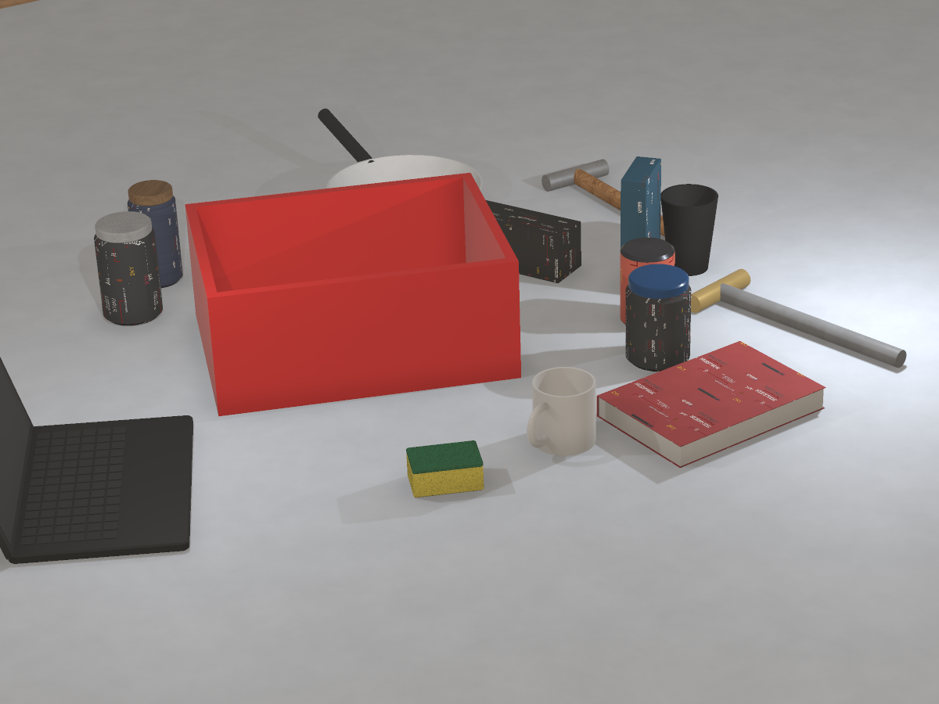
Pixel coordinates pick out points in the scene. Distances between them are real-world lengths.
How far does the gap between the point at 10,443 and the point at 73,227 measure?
2.507 ft

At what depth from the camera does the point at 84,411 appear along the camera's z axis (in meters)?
2.859

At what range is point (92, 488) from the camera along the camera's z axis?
266.3 cm

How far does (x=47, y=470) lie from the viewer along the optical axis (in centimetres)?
270.6

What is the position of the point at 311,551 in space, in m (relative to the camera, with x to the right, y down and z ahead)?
(-0.183, 0.230, 2.549)

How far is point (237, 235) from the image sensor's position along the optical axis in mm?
3042

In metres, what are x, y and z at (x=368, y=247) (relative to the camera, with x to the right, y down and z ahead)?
(-0.142, -0.146, 3.091)

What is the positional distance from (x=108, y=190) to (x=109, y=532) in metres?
1.048

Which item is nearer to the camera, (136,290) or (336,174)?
(136,290)

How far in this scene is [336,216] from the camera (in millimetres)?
3059

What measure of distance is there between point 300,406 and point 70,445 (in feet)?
0.986

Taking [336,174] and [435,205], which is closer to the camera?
[435,205]

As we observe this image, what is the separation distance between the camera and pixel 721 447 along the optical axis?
272.2cm

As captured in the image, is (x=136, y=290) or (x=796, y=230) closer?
(x=136, y=290)

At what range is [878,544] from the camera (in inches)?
99.36

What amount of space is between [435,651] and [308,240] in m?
0.869

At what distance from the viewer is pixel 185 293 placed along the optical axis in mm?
3159
